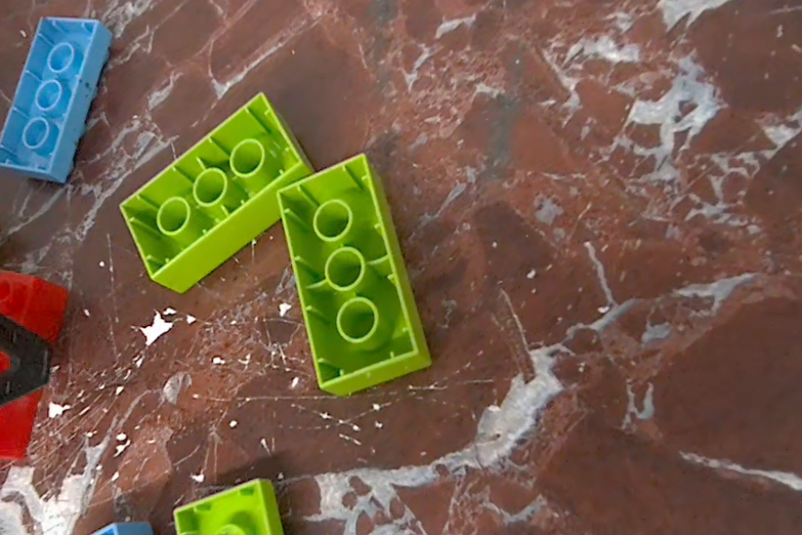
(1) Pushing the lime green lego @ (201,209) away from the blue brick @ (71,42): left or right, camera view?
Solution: right
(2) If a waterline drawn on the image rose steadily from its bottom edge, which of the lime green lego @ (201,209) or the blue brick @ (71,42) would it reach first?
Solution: the lime green lego
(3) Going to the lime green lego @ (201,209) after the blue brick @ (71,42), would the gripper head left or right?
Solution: right
